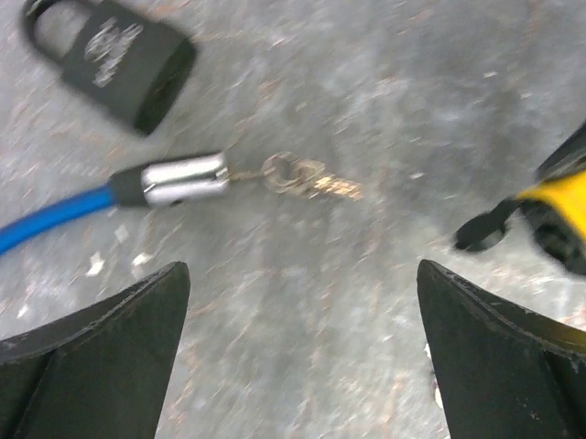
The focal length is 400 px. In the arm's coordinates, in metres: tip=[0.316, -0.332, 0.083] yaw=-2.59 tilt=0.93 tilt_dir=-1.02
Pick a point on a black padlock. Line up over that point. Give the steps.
Black padlock: pixel (119, 58)
Where the gripper would land: (302, 260)
Gap right in the picture ≈ -0.088 m
Gap up in the picture ≈ 0.100 m
Picture right, in the arm's axes = (cos(yaw), sin(yaw)) = (cos(-2.59), sin(-2.59)) = (-0.852, -0.524)
Picture up, in the arm's axes = (-sin(yaw), cos(yaw)) = (0.524, -0.852)
Move = gap right * picture right + gap up * picture up = -0.088 * (-0.852, -0.524) + 0.100 * (0.524, -0.852) = (0.127, -0.039) m
Goal = tip + move = (0.316, -0.332) + (0.127, -0.039) = (0.443, -0.371) m
Length of the move = sqrt(0.127^2 + (-0.039)^2) = 0.133 m
Lined up before the move (within 0.02 m)? 0.133 >= 0.02, so no
